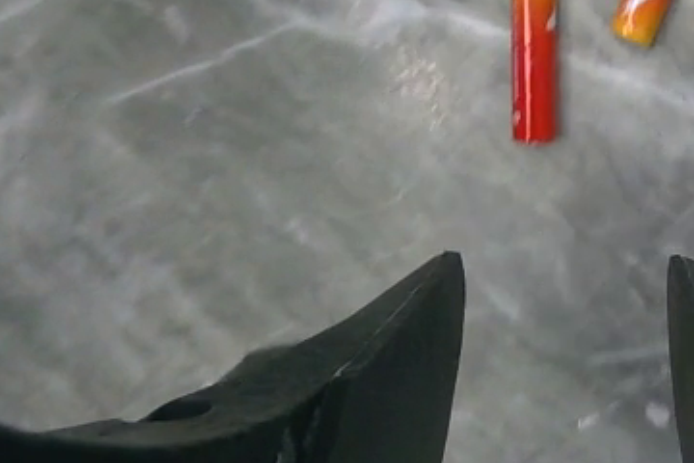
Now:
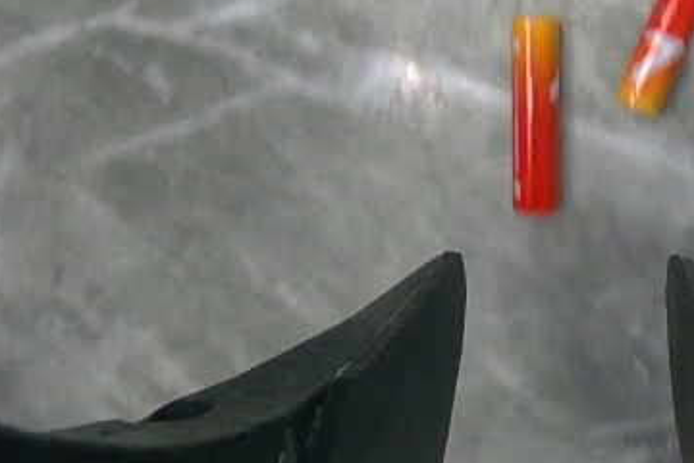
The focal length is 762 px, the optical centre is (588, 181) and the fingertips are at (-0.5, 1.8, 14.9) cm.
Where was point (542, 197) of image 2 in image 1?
[540, 130]
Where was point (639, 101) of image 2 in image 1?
[631, 34]
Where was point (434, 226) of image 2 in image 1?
[438, 159]
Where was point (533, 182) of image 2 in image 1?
[531, 115]
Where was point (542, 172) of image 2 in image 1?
[540, 106]
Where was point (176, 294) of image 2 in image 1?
[191, 230]
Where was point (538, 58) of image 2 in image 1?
out of view
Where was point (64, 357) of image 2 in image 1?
[85, 293]
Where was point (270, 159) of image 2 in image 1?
[282, 97]
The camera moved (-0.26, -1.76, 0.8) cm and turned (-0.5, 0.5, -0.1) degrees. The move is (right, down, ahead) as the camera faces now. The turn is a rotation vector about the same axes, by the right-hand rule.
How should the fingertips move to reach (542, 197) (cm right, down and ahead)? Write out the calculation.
Same point in image 1: (540, 130)
Lens distortion: small
With the camera's turn undone = (540, 130) rotated by (0.5, -0.5, 0.1) degrees = (533, 123)
Parallax in y = 123 - 197 = -74 px
Pixels from centre = 123 - 181 = -58 px
Depth = (focal length · move down - pixels from centre · move ahead) / parallax = (762 · (-1.76) - (-58) · 0.8) / (-74) = (-1341.12 - (-46.4)) / (-74) = -1294.72 / (-74) = 17.5 cm
Right of the camera = (x - centre x) · depth / focal length = (542 - 588) · 17.5 / 762 = -1.1 cm
Down from the camera = (y - centre y) · depth / focal length = (197 - 181) · 17.5 / 762 = 0.4 cm
From the fingertips = (right, down, depth) - fingertips = (-1.1, 0.4, 17.5) - (-0.5, 1.8, 14.9) = (-0.6, -1.4, 2.6) cm
Is that point where the fingertips would close? no
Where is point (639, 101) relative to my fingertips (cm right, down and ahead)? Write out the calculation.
Same point in image 1: (631, 34)
Lens distortion: small
With the camera's turn undone = (631, 34) rotated by (0.5, -0.5, 0.1) degrees = (625, 27)
Parallax in y = 27 - 101 = -74 px
Pixels from centre = 27 - 181 = -154 px
Depth = (focal length · move down - pixels from centre · move ahead) / parallax = (762 · (-1.76) - (-154) · 0.8) / (-74) = (-1341.12 - (-123.2)) / (-74) = -1217.92 / (-74) = 16.5 cm
Right of the camera = (x - centre x) · depth / focal length = (639 - 588) · 16.5 / 762 = 1.1 cm
Down from the camera = (y - centre y) · depth / focal length = (101 - 181) · 16.5 / 762 = -1.7 cm
From the fingertips = (right, down, depth) - fingertips = (1.1, -1.7, 16.5) - (-0.5, 1.8, 14.9) = (1.6, -3.5, 1.6) cm
Is that point where the fingertips would close? no
